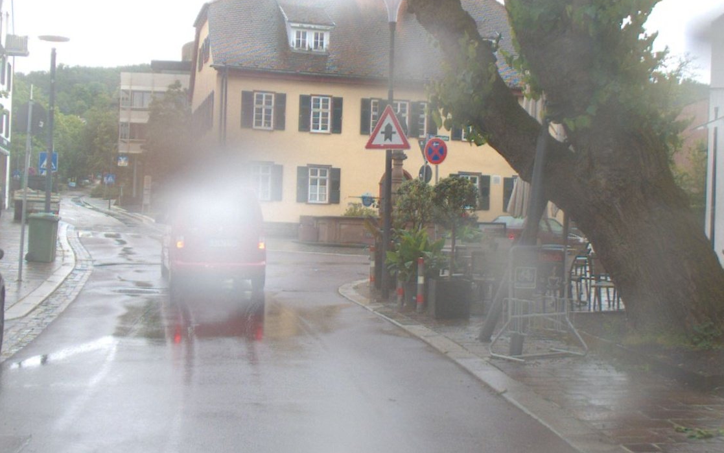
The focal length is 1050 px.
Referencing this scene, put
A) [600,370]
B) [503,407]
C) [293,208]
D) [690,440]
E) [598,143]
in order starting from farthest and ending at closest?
[293,208] → [598,143] → [600,370] → [503,407] → [690,440]

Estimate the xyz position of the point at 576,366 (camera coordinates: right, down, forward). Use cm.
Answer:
(214, 133, 1056)

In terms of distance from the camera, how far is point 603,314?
46.2 ft

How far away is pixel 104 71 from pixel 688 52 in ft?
114

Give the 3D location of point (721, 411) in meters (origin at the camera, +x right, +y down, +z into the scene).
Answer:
(2.79, 1.37, 8.25)

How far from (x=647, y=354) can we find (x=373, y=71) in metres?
38.4

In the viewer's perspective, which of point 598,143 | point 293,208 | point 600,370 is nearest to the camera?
point 600,370

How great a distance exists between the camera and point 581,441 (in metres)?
7.18

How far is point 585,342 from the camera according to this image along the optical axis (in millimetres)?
12005

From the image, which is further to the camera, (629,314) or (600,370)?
(629,314)

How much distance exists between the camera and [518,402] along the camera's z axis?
8.62 metres

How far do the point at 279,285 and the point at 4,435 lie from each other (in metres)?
13.0

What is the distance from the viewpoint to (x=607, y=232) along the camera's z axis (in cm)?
1137

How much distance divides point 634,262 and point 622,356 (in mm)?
1023

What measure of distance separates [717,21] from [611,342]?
2439 cm

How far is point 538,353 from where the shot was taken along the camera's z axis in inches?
437

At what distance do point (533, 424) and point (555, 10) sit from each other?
417cm

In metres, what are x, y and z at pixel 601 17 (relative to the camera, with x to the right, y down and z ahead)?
(2.21, -1.84, 9.73)

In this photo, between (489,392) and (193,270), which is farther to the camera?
(193,270)

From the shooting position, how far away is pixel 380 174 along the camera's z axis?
4828 cm

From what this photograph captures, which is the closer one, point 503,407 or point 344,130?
point 503,407

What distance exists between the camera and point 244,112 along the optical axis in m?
46.8

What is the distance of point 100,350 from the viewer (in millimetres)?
10946
